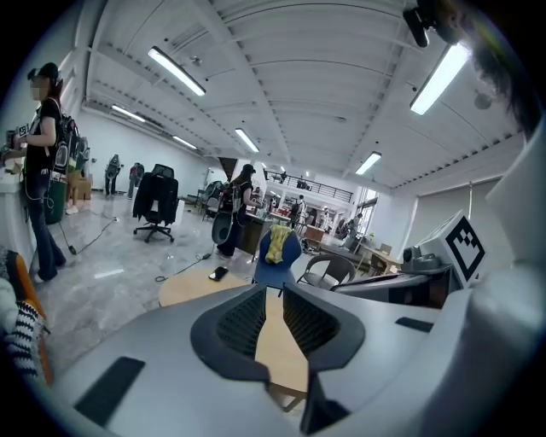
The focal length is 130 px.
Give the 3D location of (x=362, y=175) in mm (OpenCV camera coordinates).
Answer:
(2806, -1442, 3390)

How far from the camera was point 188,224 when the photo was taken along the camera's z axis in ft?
9.34

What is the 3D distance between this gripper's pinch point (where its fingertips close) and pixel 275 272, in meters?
1.12

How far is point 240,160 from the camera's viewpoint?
490.7cm

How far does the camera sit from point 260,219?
1.99 m

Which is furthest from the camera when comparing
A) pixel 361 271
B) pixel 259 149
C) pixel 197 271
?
pixel 259 149

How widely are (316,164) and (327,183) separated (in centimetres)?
127.8

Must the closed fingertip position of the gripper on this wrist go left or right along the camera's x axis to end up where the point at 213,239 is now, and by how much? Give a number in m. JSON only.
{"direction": "left", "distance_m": 0.784}

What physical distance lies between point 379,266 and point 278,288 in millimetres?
2879

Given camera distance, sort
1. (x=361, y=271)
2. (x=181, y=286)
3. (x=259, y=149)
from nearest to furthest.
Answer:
(x=181, y=286), (x=361, y=271), (x=259, y=149)

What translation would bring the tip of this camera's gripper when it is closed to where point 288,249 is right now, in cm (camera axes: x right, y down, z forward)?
(16.6, 23.0, 117.1)

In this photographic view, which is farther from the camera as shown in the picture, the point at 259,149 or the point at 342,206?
the point at 342,206

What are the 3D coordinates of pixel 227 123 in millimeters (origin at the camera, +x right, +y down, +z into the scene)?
(-1193, -2659, 2874)

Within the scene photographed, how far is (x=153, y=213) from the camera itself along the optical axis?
144.2 cm

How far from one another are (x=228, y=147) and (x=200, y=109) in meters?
2.08

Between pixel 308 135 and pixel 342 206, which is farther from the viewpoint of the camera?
pixel 342 206

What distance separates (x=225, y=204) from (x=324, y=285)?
1.56 meters

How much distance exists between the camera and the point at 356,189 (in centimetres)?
468.6

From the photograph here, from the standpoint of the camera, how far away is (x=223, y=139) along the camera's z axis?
386.0cm

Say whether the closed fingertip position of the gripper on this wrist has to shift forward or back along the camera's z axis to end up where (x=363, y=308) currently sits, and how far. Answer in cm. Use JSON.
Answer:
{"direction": "back", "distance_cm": 5.7}

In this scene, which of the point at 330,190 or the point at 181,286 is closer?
the point at 181,286

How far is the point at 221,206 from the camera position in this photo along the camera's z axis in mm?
1702

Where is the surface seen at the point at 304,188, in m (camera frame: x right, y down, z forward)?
(1.284, -1.330, 4.915)

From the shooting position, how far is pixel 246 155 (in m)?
4.55

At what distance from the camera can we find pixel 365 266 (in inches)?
123.22

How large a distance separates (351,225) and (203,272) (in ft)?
16.05

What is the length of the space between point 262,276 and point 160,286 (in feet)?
3.20
